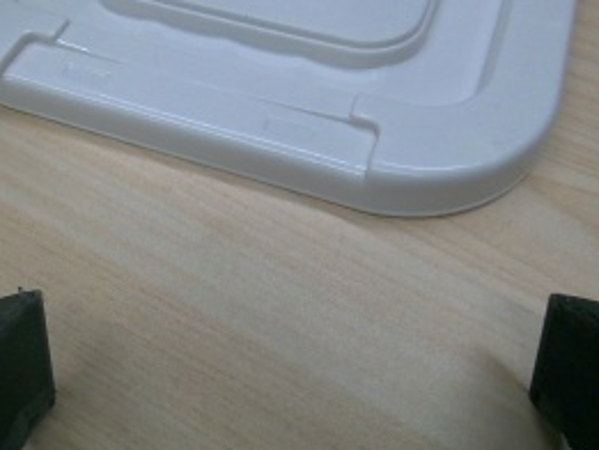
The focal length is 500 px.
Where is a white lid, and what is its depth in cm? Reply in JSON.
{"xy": [375, 104], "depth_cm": 11.4}
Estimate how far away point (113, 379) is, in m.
0.098
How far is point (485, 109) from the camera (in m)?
0.114
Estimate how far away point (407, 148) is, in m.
0.109
